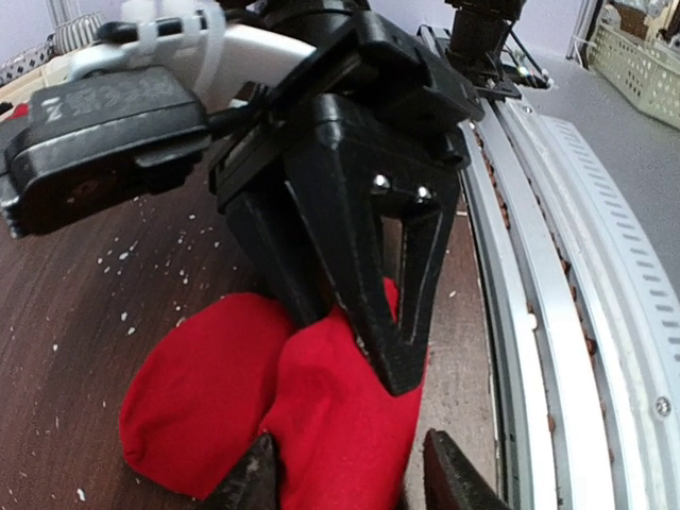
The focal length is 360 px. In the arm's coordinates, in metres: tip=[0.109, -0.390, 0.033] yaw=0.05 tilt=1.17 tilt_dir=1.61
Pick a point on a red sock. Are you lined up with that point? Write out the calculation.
Red sock: at (318, 425)
Where the gripper would land if lowered straight down: (352, 447)
Error right in the picture ~ -0.010 m
Error up in the picture ~ 0.003 m
Picture right, in the arm's axes = (cos(yaw), sin(yaw)) = (cos(0.05), sin(0.05)) = (0.999, 0.050)
Picture up, in the arm's axes = (-sin(yaw), cos(yaw)) = (-0.050, 0.999)
Move = error right * picture right + error up * picture up = -0.010 * (0.999, 0.050) + 0.003 * (-0.050, 0.999) = (-0.010, 0.002) m
Target = tip + move = (0.109, -0.390) + (-0.010, 0.002) = (0.099, -0.388) m
Distance to move = sqrt((-0.010)**2 + 0.002**2) = 0.010 m
Lined up (within 0.02 m)? 0.010 < 0.02, so yes
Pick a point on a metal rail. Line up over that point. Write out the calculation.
Metal rail: at (574, 265)
Where the gripper would land if lowered straight down: (352, 447)
Error right in the picture ~ 0.123 m
Error up in the picture ~ 0.094 m
Picture right, in the arm's axes = (cos(yaw), sin(yaw)) = (cos(0.05), sin(0.05)) = (0.999, 0.050)
Picture up, in the arm's axes = (-sin(yaw), cos(yaw)) = (-0.050, 0.999)
Move = error right * picture right + error up * picture up = 0.123 * (0.999, 0.050) + 0.094 * (-0.050, 0.999) = (0.118, 0.100) m
Target = tip + move = (0.109, -0.390) + (0.118, 0.100) = (0.227, -0.290) m
Distance to move = sqrt(0.118**2 + 0.100**2) = 0.155 m
Lined up to begin with (within 0.02 m)? 0.155 >= 0.02, so no
